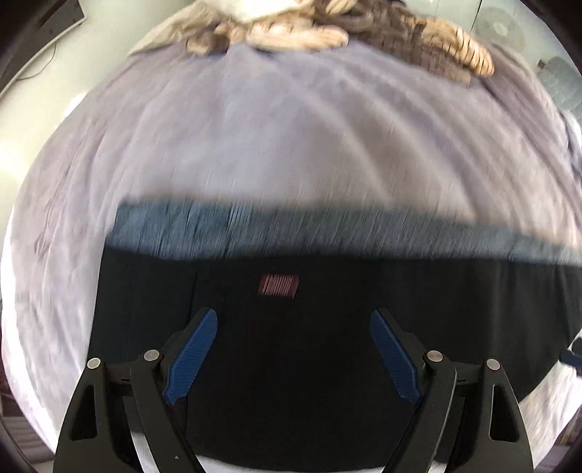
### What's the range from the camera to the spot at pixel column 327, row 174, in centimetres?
17.6 cm

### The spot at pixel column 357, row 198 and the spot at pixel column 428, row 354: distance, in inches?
5.1 in

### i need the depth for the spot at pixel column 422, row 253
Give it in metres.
0.153 m

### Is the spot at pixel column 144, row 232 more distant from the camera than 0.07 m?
yes

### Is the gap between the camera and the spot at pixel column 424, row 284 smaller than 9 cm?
no

